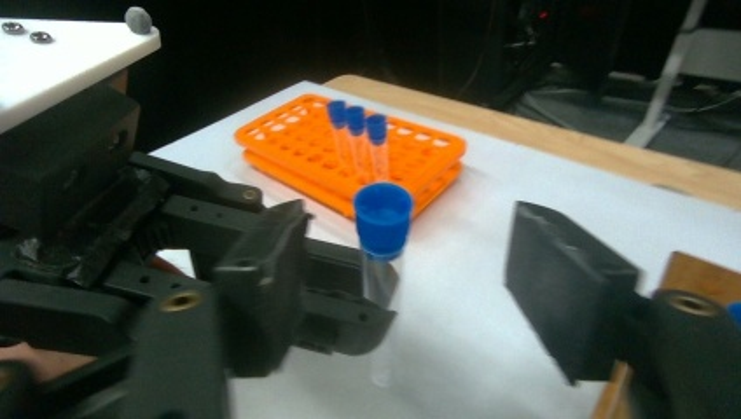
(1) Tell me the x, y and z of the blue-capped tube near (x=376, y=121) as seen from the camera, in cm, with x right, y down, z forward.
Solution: (0.5, -6.5, 28.4)
